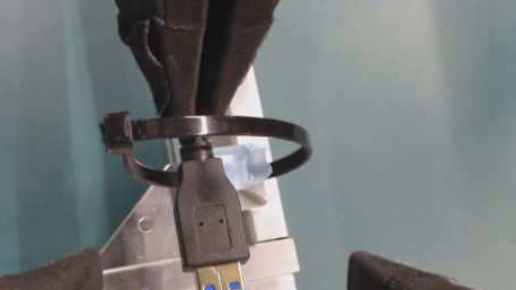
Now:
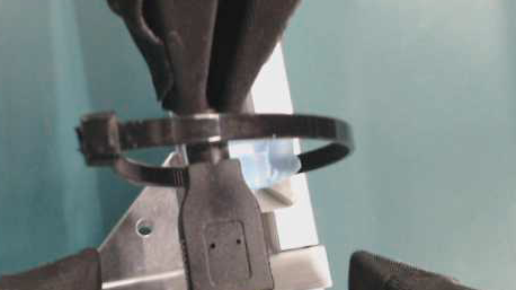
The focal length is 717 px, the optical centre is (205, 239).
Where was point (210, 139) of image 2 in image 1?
[198, 133]
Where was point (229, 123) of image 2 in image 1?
[213, 122]
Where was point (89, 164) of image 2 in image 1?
[108, 151]
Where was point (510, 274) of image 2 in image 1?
[453, 270]
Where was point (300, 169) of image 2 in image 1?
[271, 174]
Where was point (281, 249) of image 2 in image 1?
[257, 240]
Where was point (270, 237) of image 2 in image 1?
[248, 230]
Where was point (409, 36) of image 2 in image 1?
[363, 74]
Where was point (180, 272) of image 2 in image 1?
[175, 258]
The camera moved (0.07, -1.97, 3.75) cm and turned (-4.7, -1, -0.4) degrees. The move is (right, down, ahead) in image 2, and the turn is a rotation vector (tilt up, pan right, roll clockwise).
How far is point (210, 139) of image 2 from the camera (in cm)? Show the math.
Match in image 1: (198, 133)
Lens distortion: small
With the camera's turn undone = (198, 133) rotated by (4.7, 1, 0.4) degrees = (211, 72)
Shift in y = 72 - 139 = -67 px
Pixels from centre = 72 - 239 = -167 px
Depth = (focal length * move down - pixels from centre * move ahead) / shift = (717 * (-1.97) - (-167) * 3.75) / (-67) = (-1412.49 - (-626.25)) / (-67) = -786.24 / (-67) = 11.7 cm
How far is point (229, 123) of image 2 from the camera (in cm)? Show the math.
Match in image 1: (213, 122)
Lens distortion: small
With the camera's turn undone = (213, 122) rotated by (4.7, 1, 0.4) degrees = (227, 61)
Shift in y = 61 - 123 = -62 px
Pixels from centre = 61 - 239 = -178 px
Depth = (focal length * move down - pixels from centre * move ahead) / shift = (717 * (-1.97) - (-178) * 3.75) / (-62) = (-1412.49 - (-667.5)) / (-62) = -744.99 / (-62) = 12.0 cm
